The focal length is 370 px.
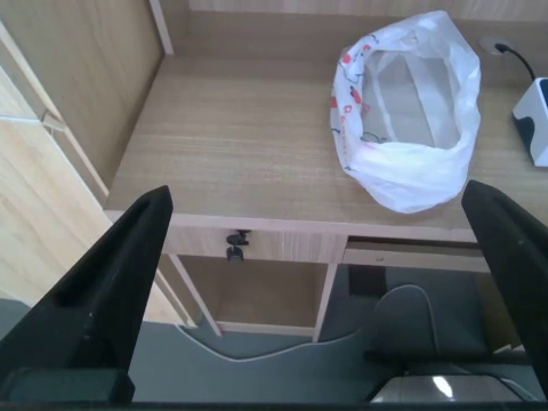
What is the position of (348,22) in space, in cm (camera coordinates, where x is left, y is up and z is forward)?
(-14.0, 34.3, 72.0)

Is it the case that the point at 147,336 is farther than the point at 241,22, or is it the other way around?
the point at 147,336

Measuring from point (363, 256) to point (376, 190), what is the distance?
0.509 feet

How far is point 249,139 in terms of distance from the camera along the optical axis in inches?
21.53

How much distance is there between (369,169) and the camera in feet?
1.427

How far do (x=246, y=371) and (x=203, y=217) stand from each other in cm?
70.7

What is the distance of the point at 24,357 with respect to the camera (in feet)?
0.236

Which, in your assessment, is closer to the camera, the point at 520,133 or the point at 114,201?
the point at 114,201

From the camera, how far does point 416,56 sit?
622 millimetres

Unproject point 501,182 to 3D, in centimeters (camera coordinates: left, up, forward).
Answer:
(-30.4, 3.1, 50.4)

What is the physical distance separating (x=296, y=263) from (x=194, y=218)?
0.651 m

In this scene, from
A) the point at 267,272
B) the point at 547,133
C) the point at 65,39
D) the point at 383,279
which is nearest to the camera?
the point at 65,39

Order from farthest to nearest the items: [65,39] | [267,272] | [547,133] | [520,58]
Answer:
[267,272]
[520,58]
[547,133]
[65,39]

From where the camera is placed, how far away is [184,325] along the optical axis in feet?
3.592

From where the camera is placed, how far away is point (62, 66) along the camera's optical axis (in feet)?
1.417

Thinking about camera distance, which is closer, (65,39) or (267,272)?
(65,39)

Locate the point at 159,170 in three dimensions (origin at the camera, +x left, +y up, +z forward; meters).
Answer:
(0.154, 0.046, 0.516)

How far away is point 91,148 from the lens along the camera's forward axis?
1.638 ft

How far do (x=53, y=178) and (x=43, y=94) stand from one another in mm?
138

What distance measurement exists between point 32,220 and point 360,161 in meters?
0.527

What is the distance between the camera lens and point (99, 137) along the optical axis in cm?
51.5

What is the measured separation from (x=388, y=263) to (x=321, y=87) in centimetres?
29.7

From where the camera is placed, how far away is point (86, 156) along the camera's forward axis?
19.32 inches
